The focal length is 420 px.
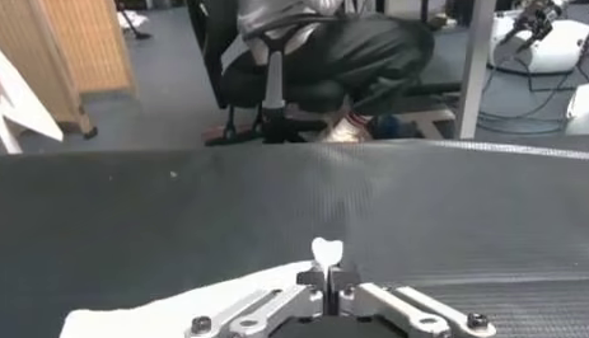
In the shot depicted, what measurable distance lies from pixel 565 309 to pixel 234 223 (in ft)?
0.617

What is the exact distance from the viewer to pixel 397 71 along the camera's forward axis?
1.315 metres

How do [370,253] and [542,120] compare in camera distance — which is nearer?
[370,253]

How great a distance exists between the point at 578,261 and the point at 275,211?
17.5cm

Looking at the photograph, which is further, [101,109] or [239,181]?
[101,109]

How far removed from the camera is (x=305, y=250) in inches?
9.65

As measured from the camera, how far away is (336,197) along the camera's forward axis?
28.0cm

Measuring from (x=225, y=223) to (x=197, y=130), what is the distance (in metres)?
1.927

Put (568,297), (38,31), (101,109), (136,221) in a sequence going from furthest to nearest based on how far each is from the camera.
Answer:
(101,109) > (38,31) > (136,221) > (568,297)

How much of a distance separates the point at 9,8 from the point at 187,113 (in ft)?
2.886

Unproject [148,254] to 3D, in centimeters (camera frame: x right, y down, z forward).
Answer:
(-8.9, 5.3, 25.7)

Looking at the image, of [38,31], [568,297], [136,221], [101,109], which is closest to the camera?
[568,297]

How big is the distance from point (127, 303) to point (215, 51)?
1.346 meters

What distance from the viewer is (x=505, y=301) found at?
0.662ft

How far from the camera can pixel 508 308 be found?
0.199m

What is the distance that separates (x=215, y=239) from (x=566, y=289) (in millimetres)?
195

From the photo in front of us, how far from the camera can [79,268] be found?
25.3 centimetres

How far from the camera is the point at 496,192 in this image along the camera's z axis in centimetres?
26.6

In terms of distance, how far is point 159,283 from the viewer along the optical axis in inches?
9.31

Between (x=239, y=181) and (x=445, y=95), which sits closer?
(x=239, y=181)

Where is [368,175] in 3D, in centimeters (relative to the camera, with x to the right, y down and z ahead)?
(5.2, 0.5, 29.5)

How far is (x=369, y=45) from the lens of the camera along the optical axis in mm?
1299

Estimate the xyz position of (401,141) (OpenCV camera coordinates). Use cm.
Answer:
(8.4, -2.1, 33.0)
